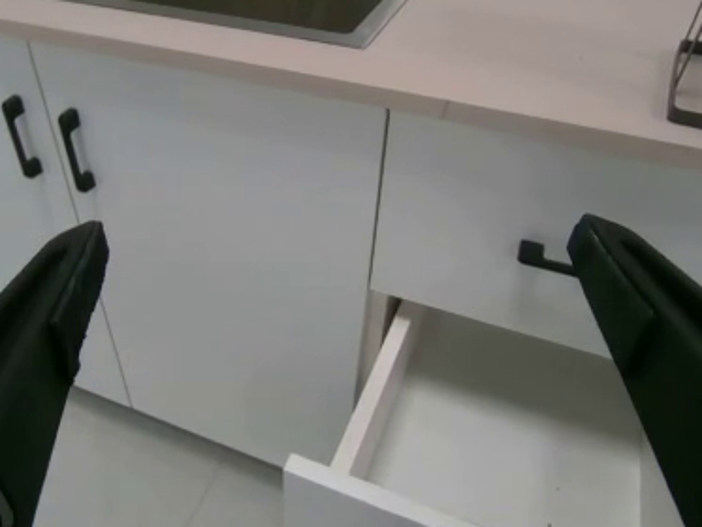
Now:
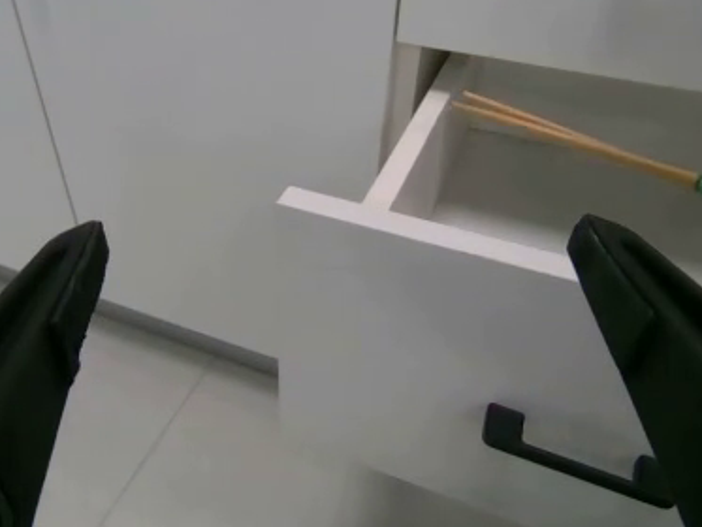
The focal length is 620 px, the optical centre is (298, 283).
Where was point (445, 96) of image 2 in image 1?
[406, 324]
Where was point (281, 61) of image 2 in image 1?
[284, 290]
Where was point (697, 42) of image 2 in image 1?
[574, 330]
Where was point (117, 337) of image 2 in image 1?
[141, 431]
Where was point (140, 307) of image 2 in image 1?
[165, 420]
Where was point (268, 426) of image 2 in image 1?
[269, 516]
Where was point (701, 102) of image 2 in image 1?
hidden
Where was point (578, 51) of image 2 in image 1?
[496, 321]
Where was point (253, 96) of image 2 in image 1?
[262, 306]
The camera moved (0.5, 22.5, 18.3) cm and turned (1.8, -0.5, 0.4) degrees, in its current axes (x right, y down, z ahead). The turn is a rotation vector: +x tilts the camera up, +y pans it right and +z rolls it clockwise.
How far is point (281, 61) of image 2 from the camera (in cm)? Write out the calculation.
Match in image 1: (284, 290)
Lens distortion: small
Corrected for the turn = (284, 290) rotated by (-1.8, 0.5, -0.4) degrees = (290, 310)
Parallax in y = 310 − 61 = 249 px
Pixels from centre = 310 − 283 = 27 px
Depth = (focal length × move down − pixels from centre × move ahead) / parallax = (620 × 22.5 − 27 × 18.3) / 249 = (13950 − 494.1) / 249 = 13455.9 / 249 = 54.0 cm
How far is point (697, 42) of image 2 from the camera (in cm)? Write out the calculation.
Match in image 1: (574, 330)
Lens distortion: small
Corrected for the turn = (574, 330) rotated by (-1.8, 0.5, -0.4) degrees = (582, 348)
Parallax in y = 348 − 42 = 306 px
Pixels from centre = 348 − 283 = 65 px
Depth = (focal length × move down − pixels from centre × move ahead) / parallax = (620 × 22.5 − 65 × 18.3) / 306 = (13950 − 1189.5) / 306 = 12760.5 / 306 = 41.7 cm
